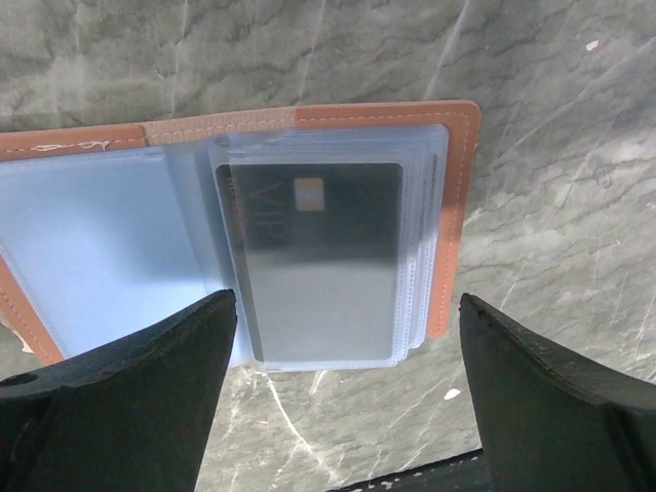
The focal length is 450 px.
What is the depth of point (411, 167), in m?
0.131
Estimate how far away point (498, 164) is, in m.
0.164
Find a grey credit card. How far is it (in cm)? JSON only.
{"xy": [312, 215], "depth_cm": 13.6}
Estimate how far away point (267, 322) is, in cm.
16.3
